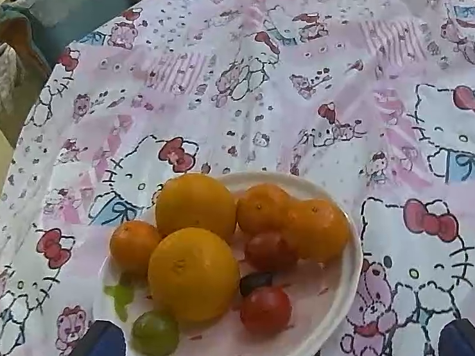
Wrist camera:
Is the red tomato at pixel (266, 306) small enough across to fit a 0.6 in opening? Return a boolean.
False
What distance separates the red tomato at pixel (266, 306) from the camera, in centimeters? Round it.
Around 24 cm.
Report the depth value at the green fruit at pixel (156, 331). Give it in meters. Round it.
The depth is 0.24 m.
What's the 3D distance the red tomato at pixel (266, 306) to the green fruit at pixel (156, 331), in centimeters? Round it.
Straight line: 7 cm.
